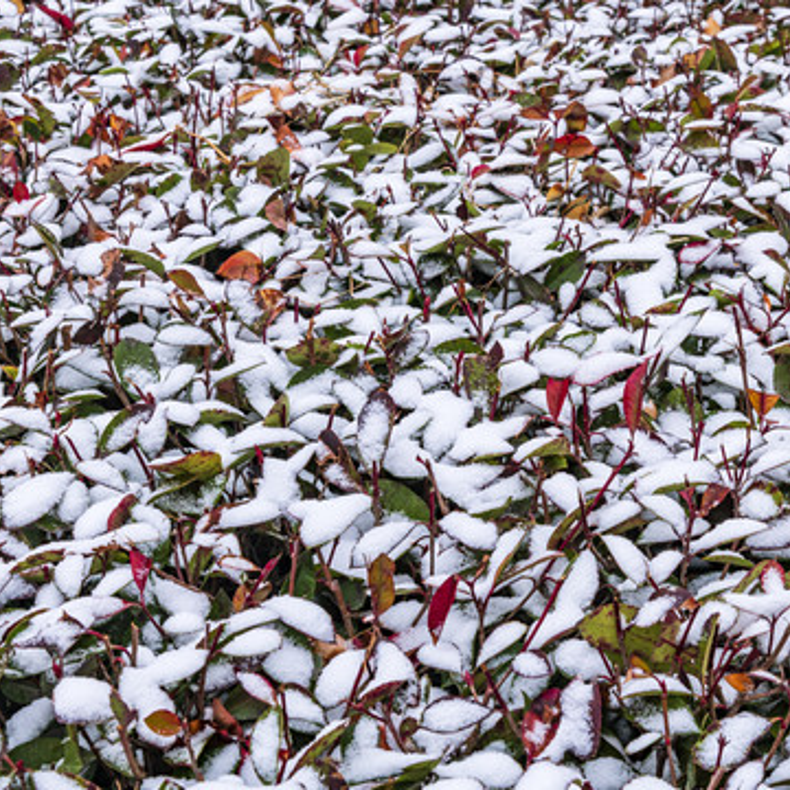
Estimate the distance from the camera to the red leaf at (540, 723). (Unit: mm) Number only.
828
